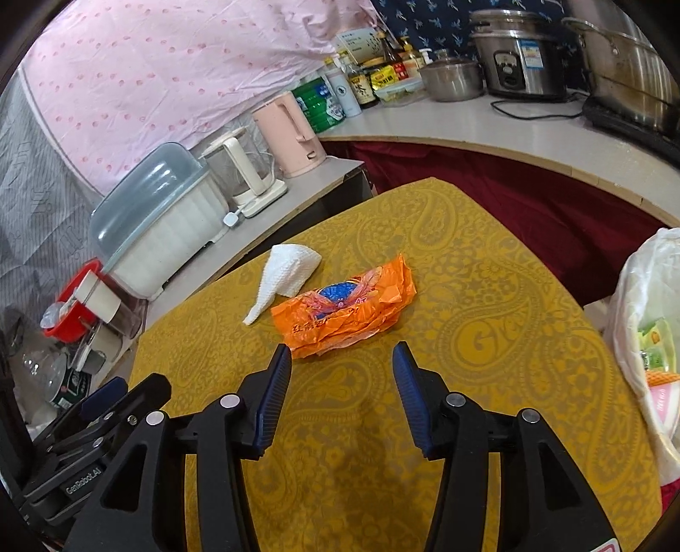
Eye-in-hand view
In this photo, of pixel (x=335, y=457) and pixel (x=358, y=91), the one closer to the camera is pixel (x=335, y=457).
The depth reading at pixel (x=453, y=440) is 0.061m.
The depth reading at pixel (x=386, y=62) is 0.710m.
